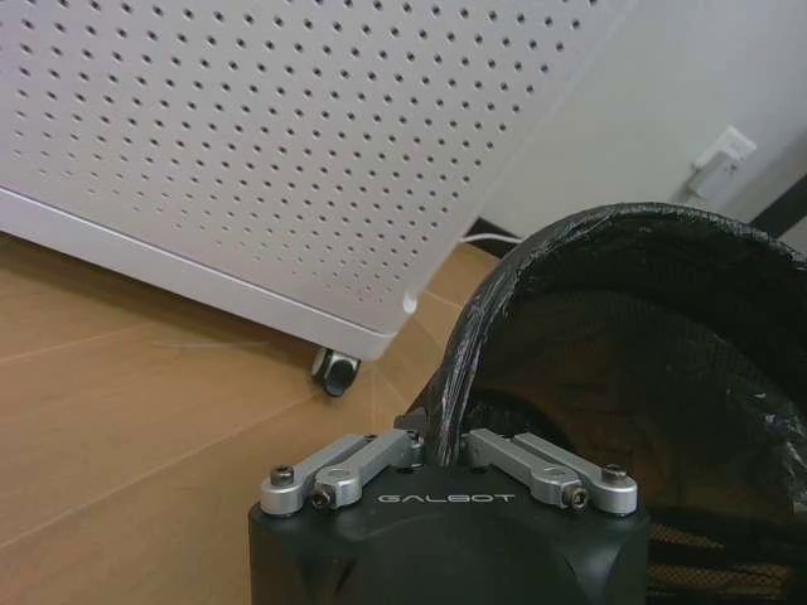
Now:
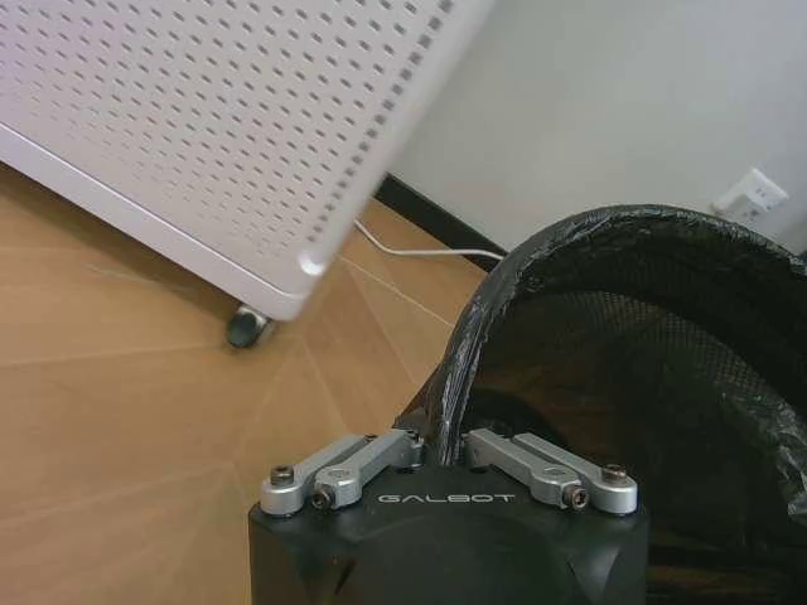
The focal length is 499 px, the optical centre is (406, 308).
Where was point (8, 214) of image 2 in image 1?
[45, 300]
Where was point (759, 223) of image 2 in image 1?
[737, 176]
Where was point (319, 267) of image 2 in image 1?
[414, 304]
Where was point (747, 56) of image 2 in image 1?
[728, 21]
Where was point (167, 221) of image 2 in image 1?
[249, 282]
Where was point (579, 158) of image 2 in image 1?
[574, 131]
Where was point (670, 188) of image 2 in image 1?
[656, 151]
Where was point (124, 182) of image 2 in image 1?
[199, 248]
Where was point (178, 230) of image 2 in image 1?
[262, 289]
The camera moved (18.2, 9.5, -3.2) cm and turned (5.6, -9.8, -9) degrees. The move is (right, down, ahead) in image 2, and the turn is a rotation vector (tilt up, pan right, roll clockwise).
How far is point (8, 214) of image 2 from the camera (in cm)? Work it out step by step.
Same point in image 1: (45, 300)
Lens distortion: small
Without the rotation = (45, 300) rotated by (-5.6, 9.8, 9) degrees = (163, 303)
Disparity in x = 163 - 8 = 155 px
Pixels from centre = 163 - 406 = -243 px
Depth = (focal length * move right - pixels from centre * move ahead) / disparity = (499 * 18.2 - (-243) * (-3.2)) / 155 = (9081.8 - 777.6) / 155 = 8304.2 / 155 = 53.6 cm
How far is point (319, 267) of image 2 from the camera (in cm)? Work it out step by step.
Same point in image 1: (414, 304)
Lens distortion: small
Without the rotation = (414, 304) rotated by (-5.6, 9.8, 9) degrees = (497, 361)
Disparity in x = 497 - 319 = 178 px
Pixels from centre = 497 - 406 = 91 px
Depth = (focal length * move right - pixels from centre * move ahead) / disparity = (499 * 18.2 - 91 * (-3.2)) / 178 = (9081.8 - (-291.2)) / 178 = 9373 / 178 = 52.7 cm
